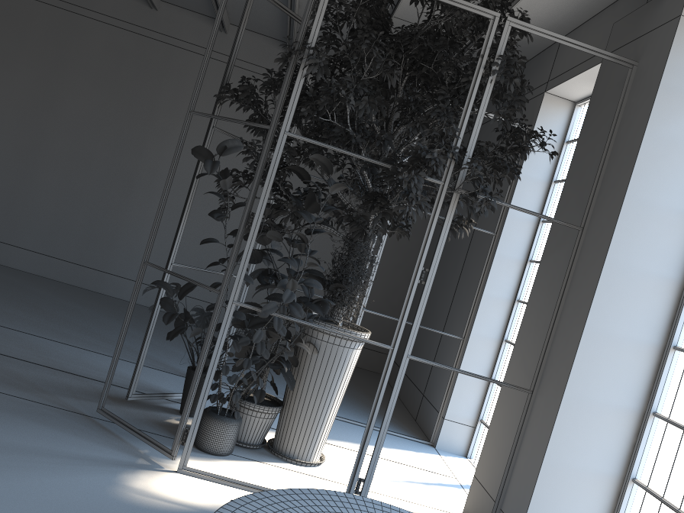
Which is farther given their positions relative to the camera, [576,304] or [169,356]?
[169,356]

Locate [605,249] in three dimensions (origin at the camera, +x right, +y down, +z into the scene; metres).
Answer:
(1.61, -0.04, 4.13)

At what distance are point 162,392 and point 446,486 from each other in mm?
2559

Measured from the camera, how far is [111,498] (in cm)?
367

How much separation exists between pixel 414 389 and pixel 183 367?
287cm

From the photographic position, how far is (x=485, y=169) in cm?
519

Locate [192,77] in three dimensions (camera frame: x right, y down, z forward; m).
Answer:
(-2.18, -2.62, 9.92)

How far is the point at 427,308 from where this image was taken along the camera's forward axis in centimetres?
884

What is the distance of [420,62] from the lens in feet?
15.6

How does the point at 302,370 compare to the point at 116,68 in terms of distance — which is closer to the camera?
the point at 302,370

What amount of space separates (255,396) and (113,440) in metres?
0.99

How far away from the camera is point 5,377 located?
5.09 m

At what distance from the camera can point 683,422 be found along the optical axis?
3.83m

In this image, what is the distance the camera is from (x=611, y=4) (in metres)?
5.77

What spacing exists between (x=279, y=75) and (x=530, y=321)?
2553 millimetres

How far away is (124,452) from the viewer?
436 centimetres

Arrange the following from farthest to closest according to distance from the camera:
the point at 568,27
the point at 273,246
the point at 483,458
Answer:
the point at 568,27 → the point at 273,246 → the point at 483,458

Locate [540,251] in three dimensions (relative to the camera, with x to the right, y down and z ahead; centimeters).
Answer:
(196, -5, 664)

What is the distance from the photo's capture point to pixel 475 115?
947 cm

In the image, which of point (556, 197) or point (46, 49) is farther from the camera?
point (46, 49)

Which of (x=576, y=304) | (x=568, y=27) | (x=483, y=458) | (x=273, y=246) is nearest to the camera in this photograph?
(x=576, y=304)

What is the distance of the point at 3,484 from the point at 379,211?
275 centimetres

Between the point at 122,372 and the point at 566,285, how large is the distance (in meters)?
3.97
